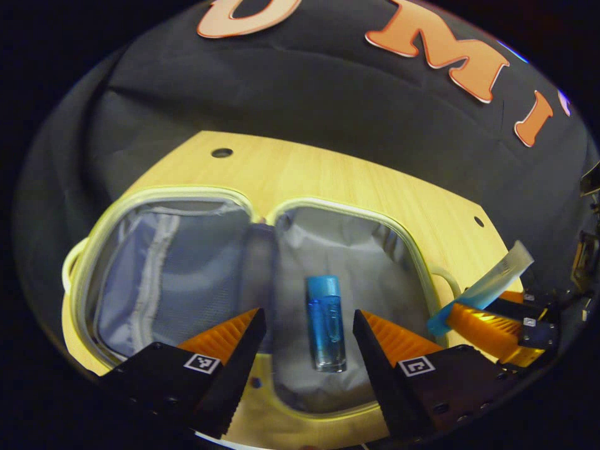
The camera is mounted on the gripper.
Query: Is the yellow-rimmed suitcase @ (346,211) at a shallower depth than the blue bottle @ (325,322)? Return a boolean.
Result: false
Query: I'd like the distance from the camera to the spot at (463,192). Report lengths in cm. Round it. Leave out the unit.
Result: 59
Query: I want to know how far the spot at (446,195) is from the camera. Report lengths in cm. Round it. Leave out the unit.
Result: 59
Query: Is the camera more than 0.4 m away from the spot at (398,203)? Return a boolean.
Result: true
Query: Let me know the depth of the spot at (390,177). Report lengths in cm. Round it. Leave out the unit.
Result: 57
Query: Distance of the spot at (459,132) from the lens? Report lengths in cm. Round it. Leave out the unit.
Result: 39
